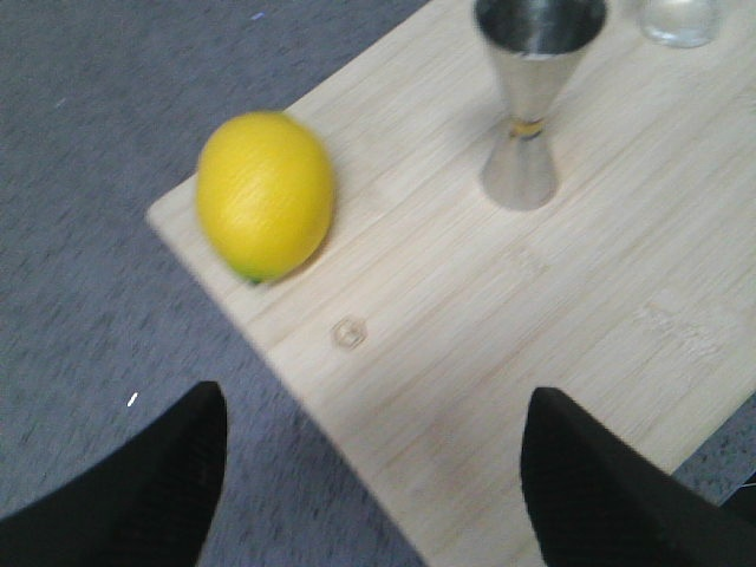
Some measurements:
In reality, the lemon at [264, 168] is six centimetres wide.
